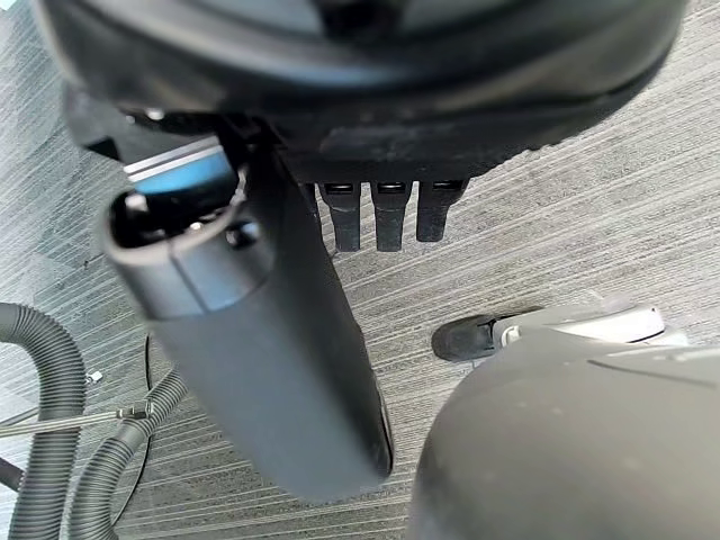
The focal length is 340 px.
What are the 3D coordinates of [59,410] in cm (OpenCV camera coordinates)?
(-32.3, 14.0, 35.4)

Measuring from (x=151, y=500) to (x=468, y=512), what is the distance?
1012mm

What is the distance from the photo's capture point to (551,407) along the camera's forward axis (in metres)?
0.09

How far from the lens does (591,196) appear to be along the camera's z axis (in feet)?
1.74

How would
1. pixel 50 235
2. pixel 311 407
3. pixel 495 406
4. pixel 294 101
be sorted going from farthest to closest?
1. pixel 50 235
2. pixel 495 406
3. pixel 311 407
4. pixel 294 101

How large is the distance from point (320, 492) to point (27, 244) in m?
1.48

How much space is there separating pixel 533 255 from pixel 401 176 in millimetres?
527

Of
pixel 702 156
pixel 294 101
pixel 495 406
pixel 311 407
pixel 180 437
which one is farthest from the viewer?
pixel 180 437

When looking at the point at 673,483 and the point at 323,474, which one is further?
the point at 323,474

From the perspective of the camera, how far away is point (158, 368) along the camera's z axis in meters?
0.83

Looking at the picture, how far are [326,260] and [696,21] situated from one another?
80.3 cm

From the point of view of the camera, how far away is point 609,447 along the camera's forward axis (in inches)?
2.65

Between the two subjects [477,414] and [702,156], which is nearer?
[477,414]

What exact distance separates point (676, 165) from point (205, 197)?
2.213 ft

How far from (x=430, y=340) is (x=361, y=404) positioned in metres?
0.54

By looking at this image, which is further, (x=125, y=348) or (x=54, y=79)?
(x=54, y=79)

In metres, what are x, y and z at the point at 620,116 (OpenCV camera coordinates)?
(0.396, -0.250, 0.525)

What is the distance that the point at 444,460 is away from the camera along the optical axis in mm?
89

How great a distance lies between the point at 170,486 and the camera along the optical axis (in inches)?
30.56

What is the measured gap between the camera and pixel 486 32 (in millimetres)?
40

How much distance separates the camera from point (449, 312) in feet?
1.94

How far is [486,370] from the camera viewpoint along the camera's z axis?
0.14 m

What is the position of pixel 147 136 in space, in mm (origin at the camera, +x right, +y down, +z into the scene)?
(-32, -20, 49)
